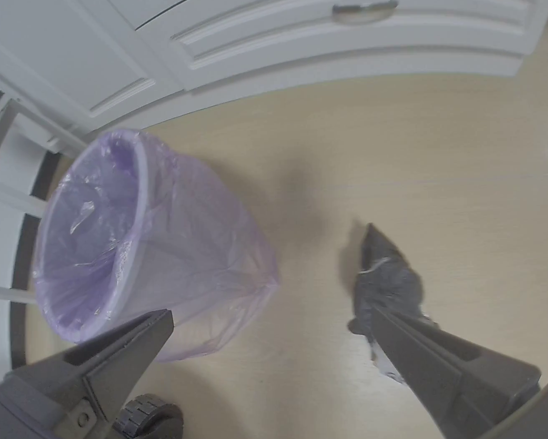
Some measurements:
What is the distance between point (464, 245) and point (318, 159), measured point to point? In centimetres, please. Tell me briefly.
As the crow flies, point (464, 245) to point (318, 159) is 28.2cm.
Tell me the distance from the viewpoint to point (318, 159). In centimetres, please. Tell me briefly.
The z-distance from the camera to point (318, 159) is 37.8cm.
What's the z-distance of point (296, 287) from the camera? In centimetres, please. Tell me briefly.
Seen from the camera, point (296, 287) lies at a depth of 33.4cm.
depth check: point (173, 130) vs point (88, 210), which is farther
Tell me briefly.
Measured from the camera, the farther of point (173, 130) and point (88, 210) is point (173, 130).
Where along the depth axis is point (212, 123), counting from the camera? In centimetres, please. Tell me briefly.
The distance between the lens and point (212, 123) is 48.5cm.
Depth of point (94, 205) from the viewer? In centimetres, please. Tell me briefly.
Point (94, 205) lies at roughly 24.6cm from the camera.
